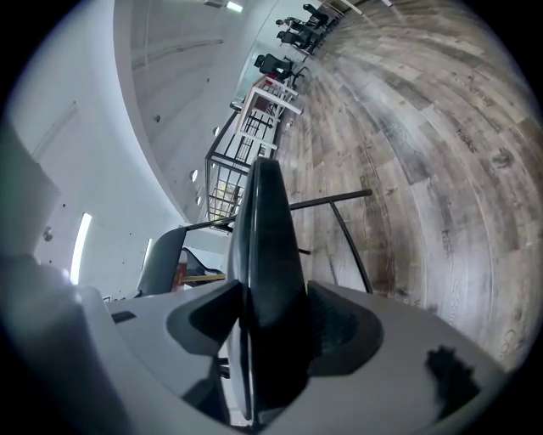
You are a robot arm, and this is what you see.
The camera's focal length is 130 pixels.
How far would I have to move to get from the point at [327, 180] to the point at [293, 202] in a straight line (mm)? About 355 mm
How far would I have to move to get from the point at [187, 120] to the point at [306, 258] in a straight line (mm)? About 6490 mm
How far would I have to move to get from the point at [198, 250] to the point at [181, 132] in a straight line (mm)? About 4936 mm
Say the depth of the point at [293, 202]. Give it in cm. About 101.2 cm
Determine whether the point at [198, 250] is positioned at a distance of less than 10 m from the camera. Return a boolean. True
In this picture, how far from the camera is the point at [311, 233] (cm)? About 71.8 cm
